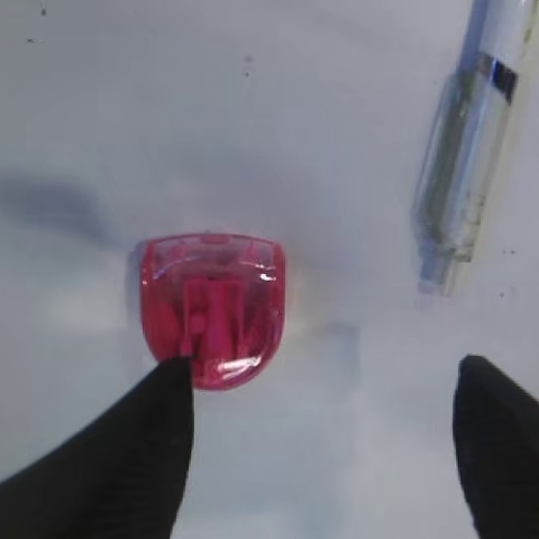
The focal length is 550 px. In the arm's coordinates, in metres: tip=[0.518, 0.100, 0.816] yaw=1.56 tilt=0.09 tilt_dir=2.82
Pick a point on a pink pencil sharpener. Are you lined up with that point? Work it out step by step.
Pink pencil sharpener: pixel (211, 308)
Where the gripper would land: (319, 323)
Error right in the picture ~ -0.028 m
Error up in the picture ~ 0.011 m
Picture right, in the arm's axes = (cos(yaw), sin(yaw)) = (cos(1.56), sin(1.56)) = (0.011, 1.000)
Picture up, in the arm's axes = (-sin(yaw), cos(yaw)) = (-1.000, 0.011)
Move = error right * picture right + error up * picture up = -0.028 * (0.011, 1.000) + 0.011 * (-1.000, 0.011) = (-0.011, -0.028) m
New position = tip + move = (0.518, 0.100) + (-0.011, -0.028) = (0.507, 0.072) m
Distance to move = sqrt((-0.011)**2 + (-0.028)**2) = 0.030 m
Lined up (within 0.02 m)? 0.030 >= 0.02, so no
